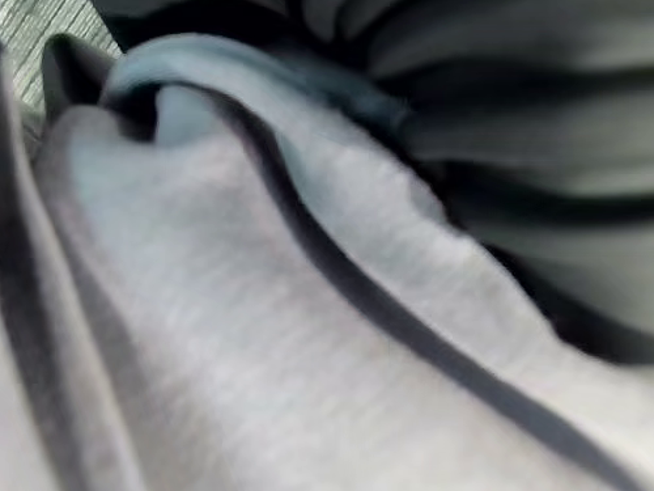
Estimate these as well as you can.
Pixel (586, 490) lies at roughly 0.060 m from the camera.
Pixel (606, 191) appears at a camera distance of 0.090 m.
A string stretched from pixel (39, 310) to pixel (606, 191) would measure 0.109 m.
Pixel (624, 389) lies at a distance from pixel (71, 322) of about 0.083 m.
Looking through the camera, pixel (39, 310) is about 0.059 m away.
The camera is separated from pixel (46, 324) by 0.058 m.
